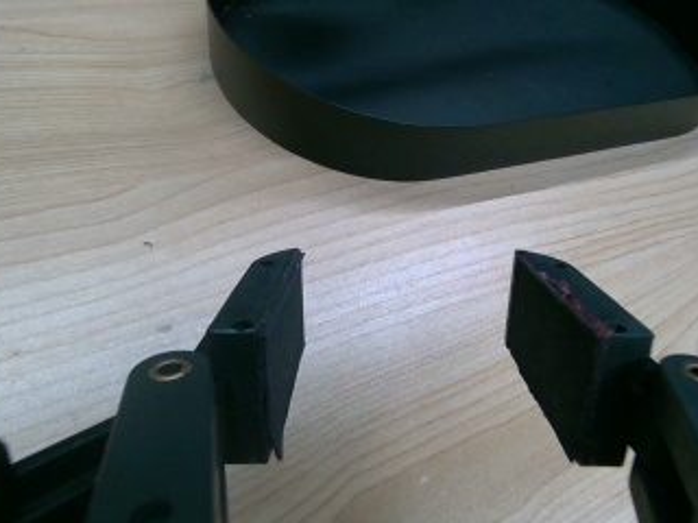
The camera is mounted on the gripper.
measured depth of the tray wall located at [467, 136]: 174 mm
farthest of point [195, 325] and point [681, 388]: point [195, 325]
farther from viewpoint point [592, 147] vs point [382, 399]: point [592, 147]
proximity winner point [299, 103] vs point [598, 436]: point [598, 436]
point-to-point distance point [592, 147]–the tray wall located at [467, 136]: 83 mm
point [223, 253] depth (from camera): 158 mm
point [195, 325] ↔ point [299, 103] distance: 84 mm
